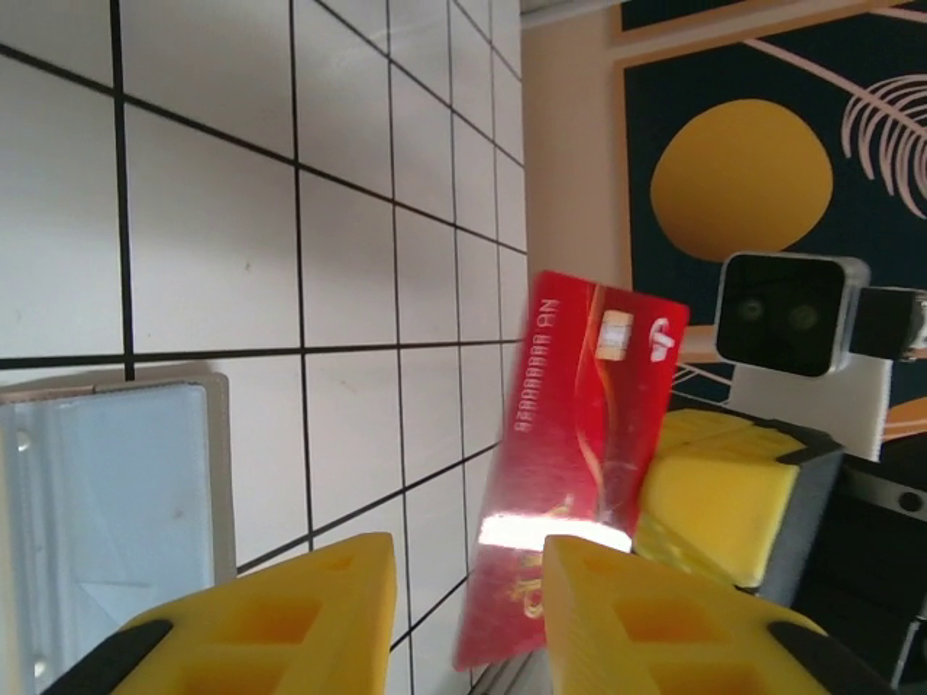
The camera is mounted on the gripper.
- Robot self-check: advance 6.8 centimetres in gripper direction; still short of the red credit card? Answer yes or no.
- no
- How far should the fingers shift up or down, in the wrist frame, to be in line with the red credit card?
- 1.8 centimetres up
- gripper has to go right for the red credit card? Answer yes or no.
- yes
